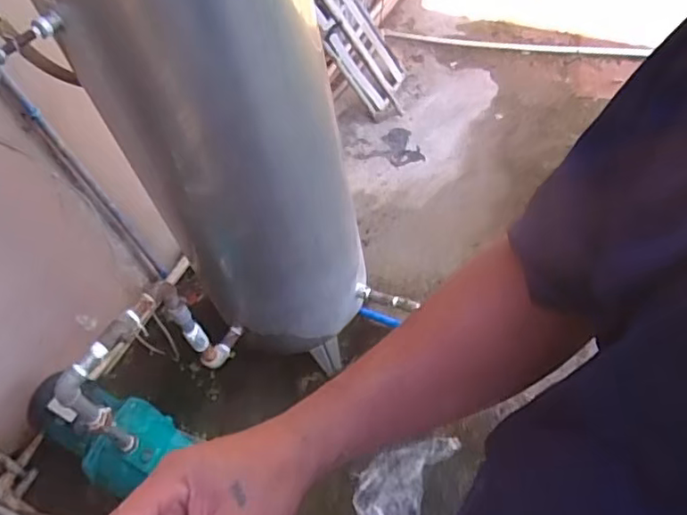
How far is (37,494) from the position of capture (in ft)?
4.920

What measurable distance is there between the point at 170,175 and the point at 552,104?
149.6cm

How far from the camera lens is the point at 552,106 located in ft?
6.519

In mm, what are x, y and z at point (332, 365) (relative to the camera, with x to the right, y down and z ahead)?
(-27, 262, 1532)

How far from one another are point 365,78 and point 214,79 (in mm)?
1308

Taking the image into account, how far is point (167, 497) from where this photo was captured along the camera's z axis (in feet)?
1.183

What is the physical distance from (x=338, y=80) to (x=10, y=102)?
47.65 inches

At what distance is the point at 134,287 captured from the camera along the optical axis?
170.1 centimetres

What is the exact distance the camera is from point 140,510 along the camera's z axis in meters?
0.353

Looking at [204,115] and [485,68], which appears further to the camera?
[485,68]

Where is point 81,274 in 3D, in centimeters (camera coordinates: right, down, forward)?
(-68.7, 3.9, 156.0)

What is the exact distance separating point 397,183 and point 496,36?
0.849 m

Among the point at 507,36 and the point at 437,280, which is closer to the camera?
the point at 437,280

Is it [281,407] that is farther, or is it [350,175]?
[350,175]

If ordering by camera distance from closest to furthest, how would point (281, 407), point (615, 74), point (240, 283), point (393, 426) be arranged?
point (393, 426) → point (240, 283) → point (281, 407) → point (615, 74)

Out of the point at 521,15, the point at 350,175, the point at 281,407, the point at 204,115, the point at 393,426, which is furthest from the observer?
the point at 521,15

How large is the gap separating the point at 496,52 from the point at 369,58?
1.728 ft

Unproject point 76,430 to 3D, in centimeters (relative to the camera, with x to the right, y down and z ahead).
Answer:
(-54.4, 34.4, 125.9)

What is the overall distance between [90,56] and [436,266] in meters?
1.140

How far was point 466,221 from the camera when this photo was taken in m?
1.746

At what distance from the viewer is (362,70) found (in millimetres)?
2044

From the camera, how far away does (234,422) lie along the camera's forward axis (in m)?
1.542

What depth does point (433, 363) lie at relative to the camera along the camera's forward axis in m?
0.422
